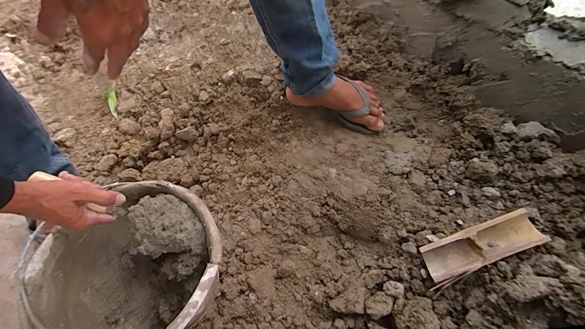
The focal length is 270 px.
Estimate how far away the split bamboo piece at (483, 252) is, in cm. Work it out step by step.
Endpoints: (429, 289), (550, 239)
Actual size ~ 22.6 cm
Apparent size = sqrt((550 - 429)**2 + (289 - 239)**2) = 131 px
Distance = focal length * actual size / apparent size = 270 * 22.6 / 131 = 46.6 cm
